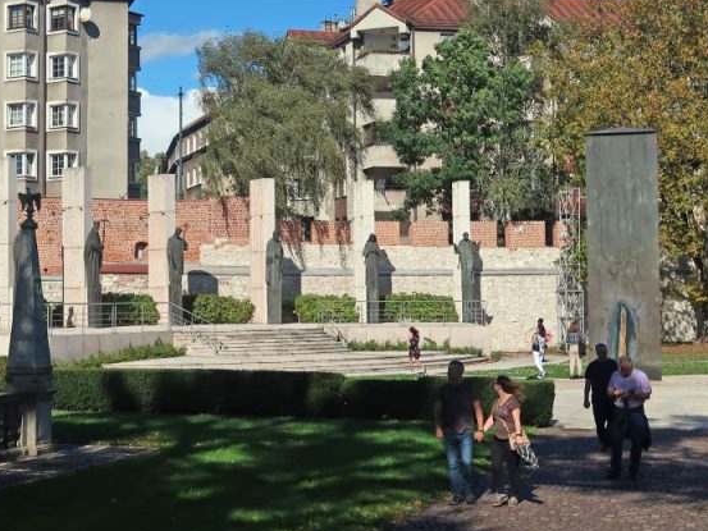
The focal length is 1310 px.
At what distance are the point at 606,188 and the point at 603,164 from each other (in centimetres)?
52

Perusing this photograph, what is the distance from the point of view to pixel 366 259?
1866 inches

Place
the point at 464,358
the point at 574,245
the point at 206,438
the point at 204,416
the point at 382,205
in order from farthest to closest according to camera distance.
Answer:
the point at 382,205 → the point at 574,245 → the point at 464,358 → the point at 204,416 → the point at 206,438

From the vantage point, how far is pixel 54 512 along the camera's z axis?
1216 centimetres

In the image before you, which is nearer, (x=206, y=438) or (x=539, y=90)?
(x=206, y=438)

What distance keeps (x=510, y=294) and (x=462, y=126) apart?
25.5 feet

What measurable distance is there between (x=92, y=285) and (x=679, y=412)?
20.1 metres

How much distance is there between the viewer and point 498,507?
1415 cm

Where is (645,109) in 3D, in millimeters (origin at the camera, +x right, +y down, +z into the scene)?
(9826, -5283, 44962)

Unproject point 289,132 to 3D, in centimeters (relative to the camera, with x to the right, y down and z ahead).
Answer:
(-262, -545, 5342)

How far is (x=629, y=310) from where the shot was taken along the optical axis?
27.1 metres

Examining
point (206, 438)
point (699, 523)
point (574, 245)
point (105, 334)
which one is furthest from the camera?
point (574, 245)

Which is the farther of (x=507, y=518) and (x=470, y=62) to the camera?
(x=470, y=62)

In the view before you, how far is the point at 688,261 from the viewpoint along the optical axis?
53965 mm

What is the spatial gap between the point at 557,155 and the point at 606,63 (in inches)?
182

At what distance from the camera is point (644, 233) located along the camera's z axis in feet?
90.3

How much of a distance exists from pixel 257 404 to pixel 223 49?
125ft

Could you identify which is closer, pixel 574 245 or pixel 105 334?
pixel 105 334

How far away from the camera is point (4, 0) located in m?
61.6

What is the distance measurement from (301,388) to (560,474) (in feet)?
24.4

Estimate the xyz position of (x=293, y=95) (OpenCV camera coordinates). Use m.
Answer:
(-2.50, -7.09, 54.28)

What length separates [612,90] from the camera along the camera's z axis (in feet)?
148

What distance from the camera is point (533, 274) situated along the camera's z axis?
176ft
